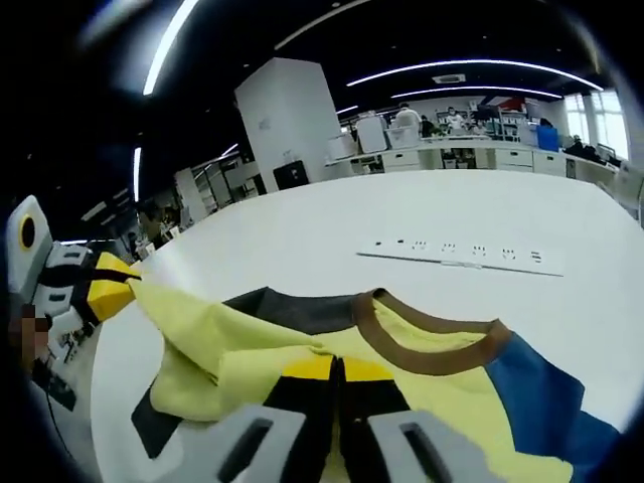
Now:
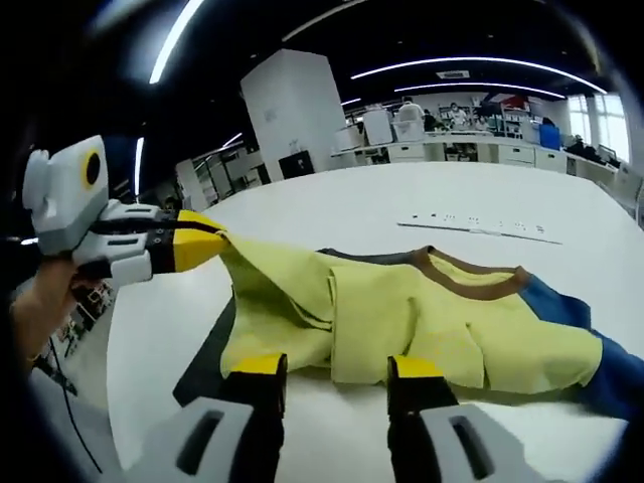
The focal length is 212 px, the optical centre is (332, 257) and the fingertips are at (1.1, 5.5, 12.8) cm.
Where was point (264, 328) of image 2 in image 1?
[182, 378]
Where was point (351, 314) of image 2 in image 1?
[238, 395]
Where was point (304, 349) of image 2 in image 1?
[212, 405]
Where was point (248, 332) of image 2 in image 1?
[170, 376]
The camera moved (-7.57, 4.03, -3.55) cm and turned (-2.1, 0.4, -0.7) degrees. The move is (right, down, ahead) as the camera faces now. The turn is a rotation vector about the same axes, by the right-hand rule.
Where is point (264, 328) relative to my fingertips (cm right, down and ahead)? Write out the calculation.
Same point in image 1: (182, 378)
Lens distortion: too large to triangulate
Estimated depth ≈ 16.8 cm
Right of the camera ≈ -5.8 cm
Down from the camera ≈ 6.1 cm
From the fingertips = (right, down, depth) - fingertips = (-5.8, 6.1, 16.8) - (1.1, 5.5, 12.8) = (-6.9, 0.6, 4.0) cm
Between the fingers? no
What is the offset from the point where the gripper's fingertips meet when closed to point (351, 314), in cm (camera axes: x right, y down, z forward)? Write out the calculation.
Same point in image 1: (238, 395)
Lens distortion: too large to triangulate
Estimated depth ≈ 13.4 cm
Right of the camera = (x - centre x) · depth / focal length = (351 - 332) · 13.4 / 212 = 1.2 cm
Down from the camera = (y - centre y) · depth / focal length = (314 - 257) · 13.4 / 212 = 3.6 cm
From the fingertips = (right, down, depth) - fingertips = (1.2, 3.6, 13.4) - (1.1, 5.5, 12.8) = (0.1, -1.9, 0.6) cm
Between the fingers? no
